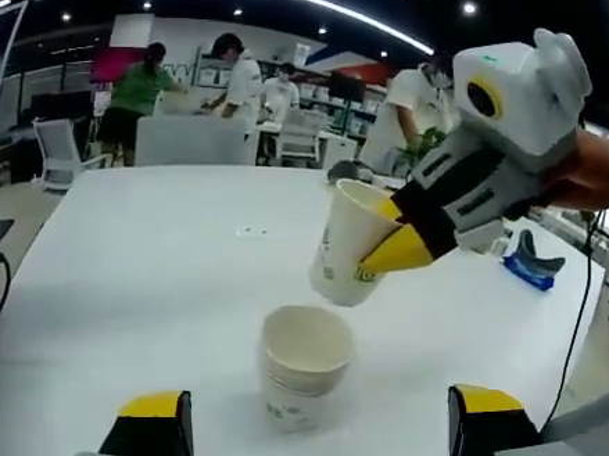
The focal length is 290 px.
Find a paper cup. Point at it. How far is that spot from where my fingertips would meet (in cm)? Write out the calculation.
Where the fingertips would meet: pixel (312, 372), depth ≈ 12.4 cm
Paper cup: pixel (358, 228), depth ≈ 20.1 cm
Ahead = object depth - fingertip depth = 20.1 - 12.4 = 7.7 cm
Right of the fingertips ≈ 3.0 cm
Down from the fingertips ≈ -7.2 cm
Straight-line distance = √(ahead² + right² + down²) = √(7.7² + 3.0² + (-7.2)²) = 11.0 cm
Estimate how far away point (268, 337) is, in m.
0.230
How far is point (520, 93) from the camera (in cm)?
10.5
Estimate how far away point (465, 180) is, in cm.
18.2
